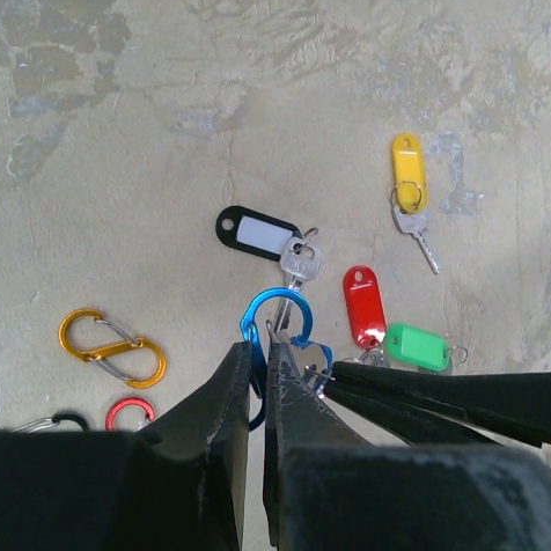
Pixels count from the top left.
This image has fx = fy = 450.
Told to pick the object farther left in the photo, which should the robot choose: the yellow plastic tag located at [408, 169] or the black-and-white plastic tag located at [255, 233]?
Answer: the black-and-white plastic tag
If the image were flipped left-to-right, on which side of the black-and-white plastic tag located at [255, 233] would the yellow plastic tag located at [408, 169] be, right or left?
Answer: left
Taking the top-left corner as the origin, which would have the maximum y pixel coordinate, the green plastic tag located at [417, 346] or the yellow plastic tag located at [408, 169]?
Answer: the green plastic tag
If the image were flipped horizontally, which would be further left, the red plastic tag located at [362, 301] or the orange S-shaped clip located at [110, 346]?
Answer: the red plastic tag
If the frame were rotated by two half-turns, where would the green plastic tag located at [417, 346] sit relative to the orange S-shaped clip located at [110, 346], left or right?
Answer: right
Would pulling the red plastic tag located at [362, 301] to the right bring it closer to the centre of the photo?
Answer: no
